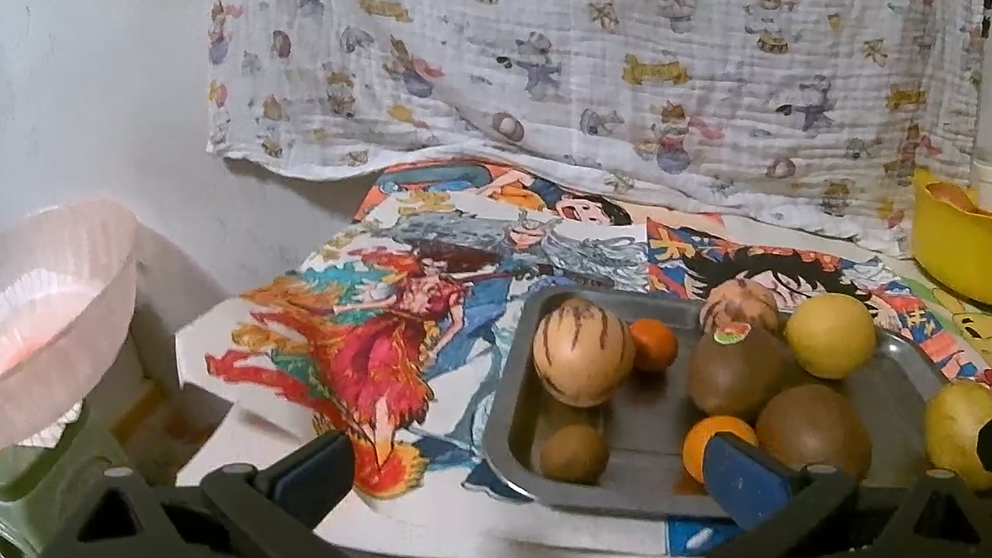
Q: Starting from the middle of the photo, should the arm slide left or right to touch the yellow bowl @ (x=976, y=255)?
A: right
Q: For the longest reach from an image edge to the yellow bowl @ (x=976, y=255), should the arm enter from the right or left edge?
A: left
